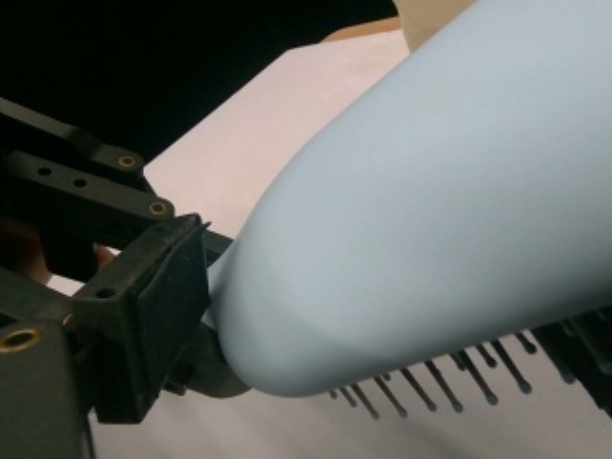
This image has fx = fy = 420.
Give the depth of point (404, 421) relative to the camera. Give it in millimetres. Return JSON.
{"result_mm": 147}
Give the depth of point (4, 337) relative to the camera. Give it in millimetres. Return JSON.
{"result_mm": 71}
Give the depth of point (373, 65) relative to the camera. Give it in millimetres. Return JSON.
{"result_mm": 417}
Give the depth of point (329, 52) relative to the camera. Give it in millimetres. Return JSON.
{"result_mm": 517}
